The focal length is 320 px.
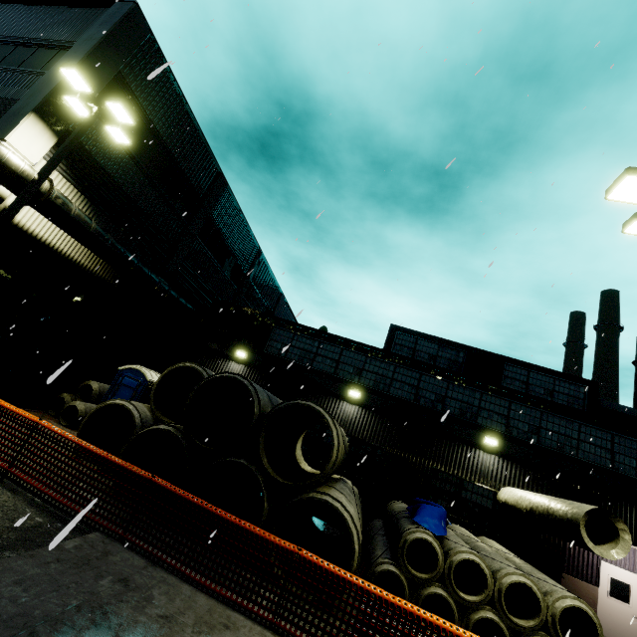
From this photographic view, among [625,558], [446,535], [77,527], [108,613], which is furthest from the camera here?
[625,558]

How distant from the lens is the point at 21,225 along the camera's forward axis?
10836mm

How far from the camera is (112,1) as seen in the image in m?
12.3

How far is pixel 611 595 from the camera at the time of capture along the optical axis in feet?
41.2

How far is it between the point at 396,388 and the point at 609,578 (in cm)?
1093

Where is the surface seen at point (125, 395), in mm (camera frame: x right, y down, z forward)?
(-7407, 2967, 12250)

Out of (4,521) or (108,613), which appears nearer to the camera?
(108,613)

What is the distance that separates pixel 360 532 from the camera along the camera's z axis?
7430 mm

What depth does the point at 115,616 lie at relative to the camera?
4.00 meters

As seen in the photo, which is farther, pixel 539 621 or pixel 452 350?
pixel 452 350

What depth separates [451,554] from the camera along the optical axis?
7.57 meters

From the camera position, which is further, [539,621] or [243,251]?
[243,251]

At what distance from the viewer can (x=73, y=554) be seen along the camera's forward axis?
4828 mm

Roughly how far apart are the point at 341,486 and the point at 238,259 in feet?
61.9

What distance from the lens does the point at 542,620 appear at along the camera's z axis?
6922 mm

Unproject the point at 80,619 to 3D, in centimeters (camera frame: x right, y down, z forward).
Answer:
(-281, 355, 375)

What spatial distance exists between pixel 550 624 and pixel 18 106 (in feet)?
66.5

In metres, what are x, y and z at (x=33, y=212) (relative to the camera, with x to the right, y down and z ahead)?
(-9.90, -3.68, 11.05)

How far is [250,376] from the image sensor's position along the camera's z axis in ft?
52.0

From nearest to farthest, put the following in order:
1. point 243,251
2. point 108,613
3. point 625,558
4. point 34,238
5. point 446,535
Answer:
point 108,613 < point 446,535 < point 34,238 < point 625,558 < point 243,251

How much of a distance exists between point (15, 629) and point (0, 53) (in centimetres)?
1912

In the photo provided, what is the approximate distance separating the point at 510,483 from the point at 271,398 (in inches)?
413

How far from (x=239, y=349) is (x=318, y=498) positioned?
1058 cm
